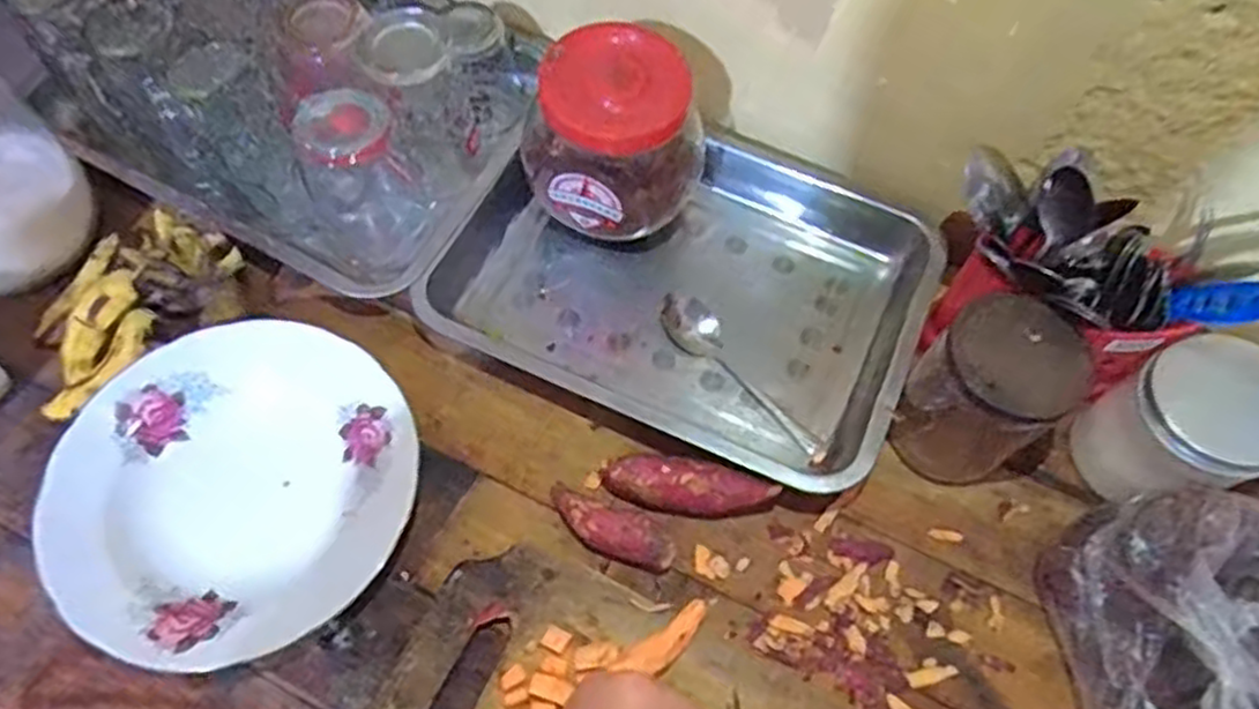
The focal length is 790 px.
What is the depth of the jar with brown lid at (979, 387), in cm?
51.2
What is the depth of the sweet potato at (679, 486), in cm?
52.7
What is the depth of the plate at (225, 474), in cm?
51.2
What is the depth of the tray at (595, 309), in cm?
59.9
